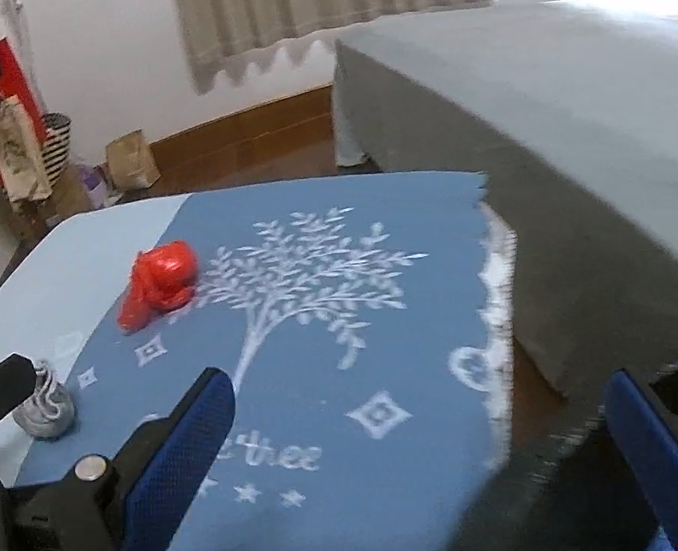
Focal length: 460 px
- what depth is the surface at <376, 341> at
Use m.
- Around 0.282 m.
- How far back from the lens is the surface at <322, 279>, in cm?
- It's about 34.3 cm away.
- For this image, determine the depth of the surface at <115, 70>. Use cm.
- Looks like 179.4 cm.
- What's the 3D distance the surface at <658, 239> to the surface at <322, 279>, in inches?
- Somewhere around 13.1 in.
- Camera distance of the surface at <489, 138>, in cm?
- Its depth is about 68.7 cm.
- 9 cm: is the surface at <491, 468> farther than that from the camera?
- Yes
